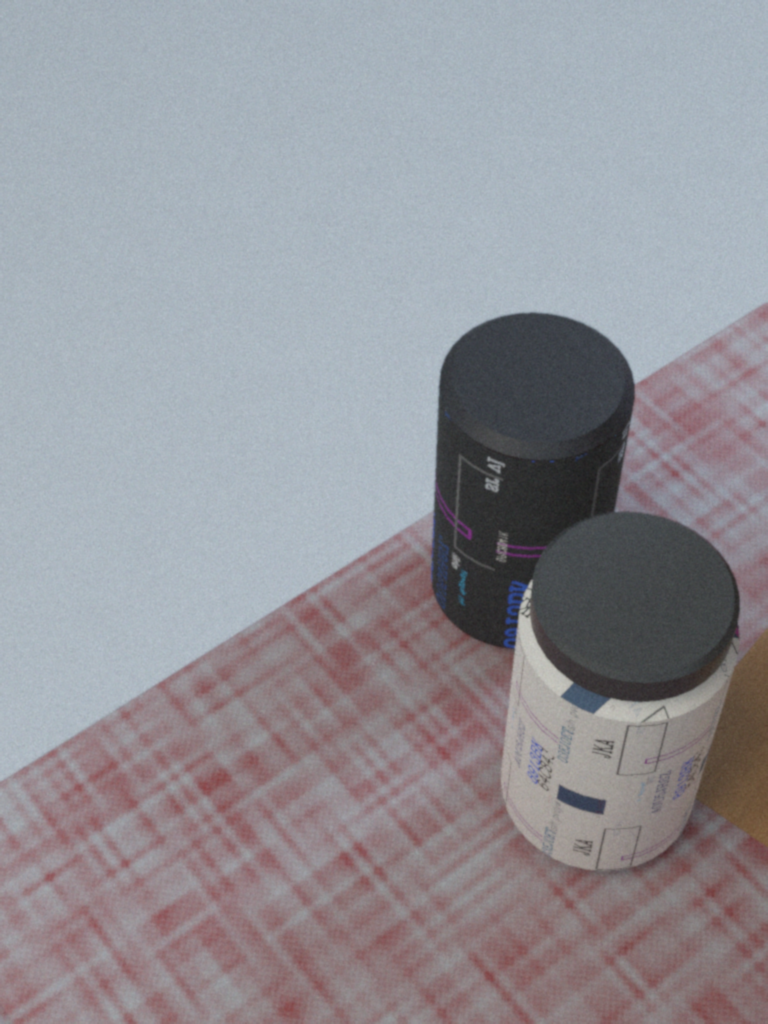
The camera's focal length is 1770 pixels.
farther from camera: pixel [594, 14] than the can @ [521, 458]? -> yep
farther from camera: pixel [157, 68] than the jar @ [617, 687]? -> yep
farther from camera: pixel [434, 576] than pixel [574, 449]? -> yep
